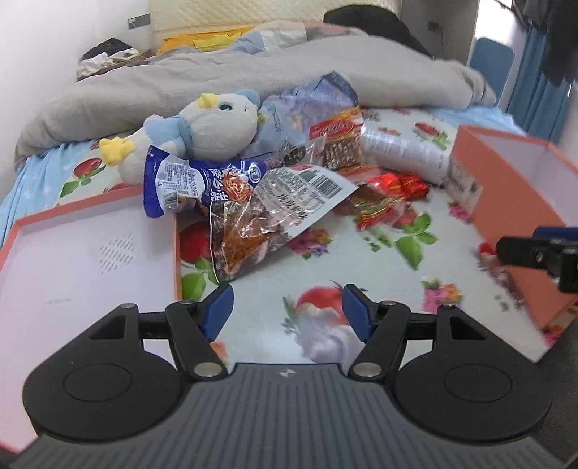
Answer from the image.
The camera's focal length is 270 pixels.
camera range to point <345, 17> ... 100.9 centimeters
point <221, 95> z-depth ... 37.7 centimeters
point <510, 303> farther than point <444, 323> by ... 16.6 centimeters
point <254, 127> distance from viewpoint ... 39.4 centimeters
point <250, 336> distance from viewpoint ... 23.1 centimeters
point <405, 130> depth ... 55.7 centimeters
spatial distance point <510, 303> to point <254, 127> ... 44.2 centimeters
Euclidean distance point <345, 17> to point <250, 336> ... 140.2 centimeters
